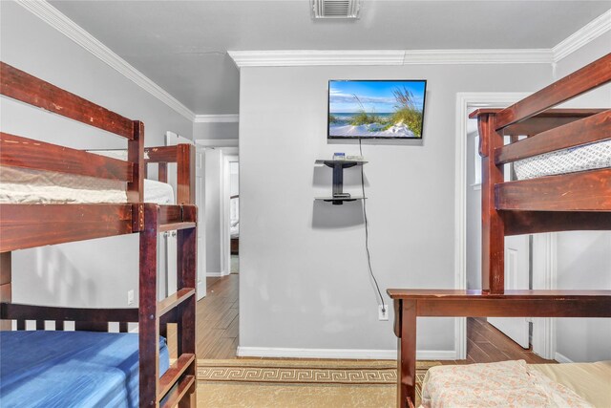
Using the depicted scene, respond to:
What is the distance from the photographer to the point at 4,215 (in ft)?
2.10

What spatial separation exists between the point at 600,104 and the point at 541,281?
4.36 ft

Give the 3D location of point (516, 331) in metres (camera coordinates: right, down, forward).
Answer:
(1.84, 1.11, 2.71)

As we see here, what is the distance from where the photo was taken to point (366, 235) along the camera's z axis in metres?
2.48

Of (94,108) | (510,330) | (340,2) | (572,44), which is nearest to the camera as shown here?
(94,108)

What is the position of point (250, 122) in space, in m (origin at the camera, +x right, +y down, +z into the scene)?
(-0.44, -0.65, 2.51)

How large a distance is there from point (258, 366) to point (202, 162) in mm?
2810

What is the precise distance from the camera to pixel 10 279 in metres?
1.60

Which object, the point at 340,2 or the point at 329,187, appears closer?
the point at 340,2

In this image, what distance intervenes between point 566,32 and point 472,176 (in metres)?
2.03

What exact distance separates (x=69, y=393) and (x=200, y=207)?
345cm

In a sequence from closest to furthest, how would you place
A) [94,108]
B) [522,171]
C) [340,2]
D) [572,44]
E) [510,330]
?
1. [94,108]
2. [522,171]
3. [340,2]
4. [572,44]
5. [510,330]

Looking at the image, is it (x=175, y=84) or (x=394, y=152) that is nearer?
(x=394, y=152)

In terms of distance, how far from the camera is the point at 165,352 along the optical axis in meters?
1.35

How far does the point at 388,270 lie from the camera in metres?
2.47

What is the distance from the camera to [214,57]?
101 inches

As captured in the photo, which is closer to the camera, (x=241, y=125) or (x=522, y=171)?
(x=522, y=171)

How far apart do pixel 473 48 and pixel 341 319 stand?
234cm

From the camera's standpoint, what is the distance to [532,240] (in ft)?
8.46

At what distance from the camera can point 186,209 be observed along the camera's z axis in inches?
58.6

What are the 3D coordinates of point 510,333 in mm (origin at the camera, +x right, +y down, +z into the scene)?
(1850, 1173, 2812)

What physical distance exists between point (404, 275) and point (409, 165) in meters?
0.87

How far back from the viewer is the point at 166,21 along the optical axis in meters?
2.04
